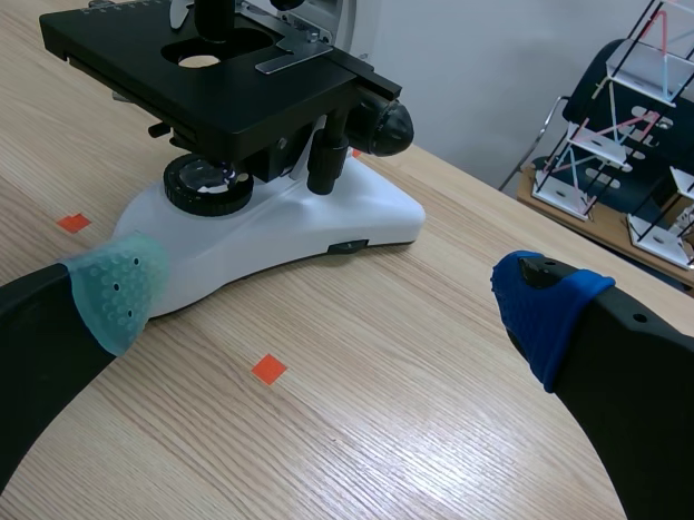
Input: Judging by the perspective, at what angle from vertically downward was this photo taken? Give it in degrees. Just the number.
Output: 45
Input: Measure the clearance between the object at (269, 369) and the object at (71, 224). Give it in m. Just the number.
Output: 0.195
